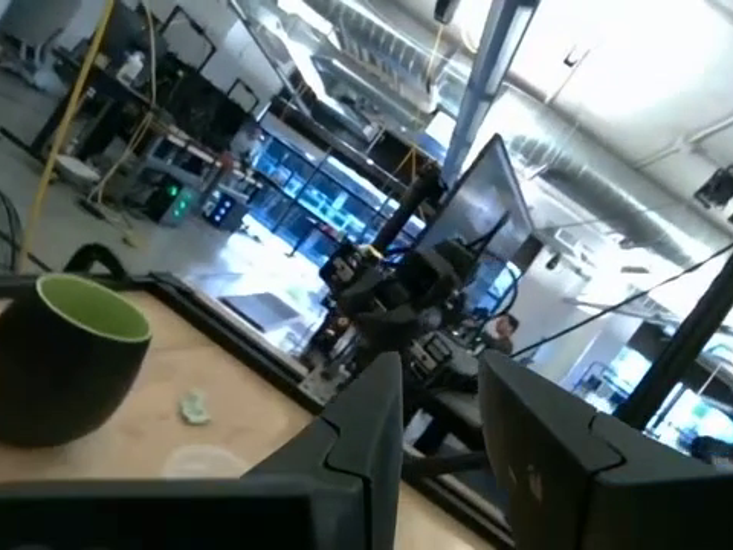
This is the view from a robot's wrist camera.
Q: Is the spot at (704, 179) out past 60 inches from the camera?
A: yep
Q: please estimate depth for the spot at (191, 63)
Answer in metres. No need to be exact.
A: 5.13 metres
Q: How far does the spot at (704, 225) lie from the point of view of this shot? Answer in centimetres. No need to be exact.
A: 420 centimetres
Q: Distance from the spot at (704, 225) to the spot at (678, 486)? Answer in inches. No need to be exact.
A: 202 inches
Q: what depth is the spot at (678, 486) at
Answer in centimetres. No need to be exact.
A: 4 centimetres
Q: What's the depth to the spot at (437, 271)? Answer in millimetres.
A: 540 millimetres
